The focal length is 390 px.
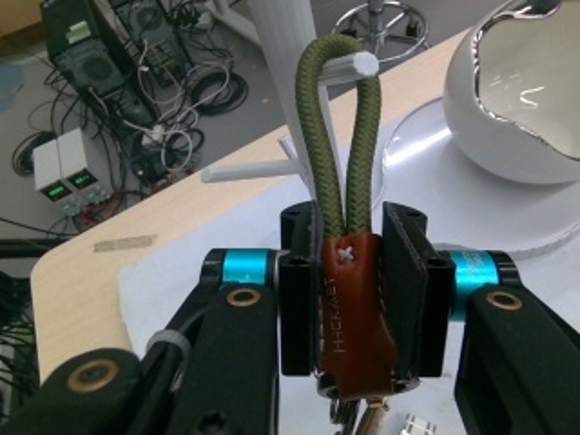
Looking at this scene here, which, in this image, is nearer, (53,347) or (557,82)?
(557,82)

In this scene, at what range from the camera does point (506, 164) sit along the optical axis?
0.26m

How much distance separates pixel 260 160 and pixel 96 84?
3.695 ft

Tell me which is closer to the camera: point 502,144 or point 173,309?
point 502,144

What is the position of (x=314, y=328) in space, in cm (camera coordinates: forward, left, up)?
(8.0, -0.5, -2.3)

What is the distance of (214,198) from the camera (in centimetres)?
40.2

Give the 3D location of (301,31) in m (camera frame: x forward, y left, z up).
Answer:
(0.123, -0.004, 0.058)

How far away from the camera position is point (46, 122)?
1680 millimetres

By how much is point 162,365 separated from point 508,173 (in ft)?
0.91

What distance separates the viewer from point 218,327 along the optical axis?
0.06 meters

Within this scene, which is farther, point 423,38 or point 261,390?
point 423,38

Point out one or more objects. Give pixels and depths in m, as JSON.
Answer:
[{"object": "stand", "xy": [285, 55], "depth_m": 0.135}, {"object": "white peg", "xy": [361, 64], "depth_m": 0.097}, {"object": "keychain", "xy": [356, 307], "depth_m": 0.090}]

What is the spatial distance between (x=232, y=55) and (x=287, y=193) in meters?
1.41

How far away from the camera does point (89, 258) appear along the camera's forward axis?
0.40 m

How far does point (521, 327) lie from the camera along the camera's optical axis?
0.202ft

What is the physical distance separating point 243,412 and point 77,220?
1.43 metres

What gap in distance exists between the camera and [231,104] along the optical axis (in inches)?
56.25

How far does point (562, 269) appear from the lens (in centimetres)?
26.7
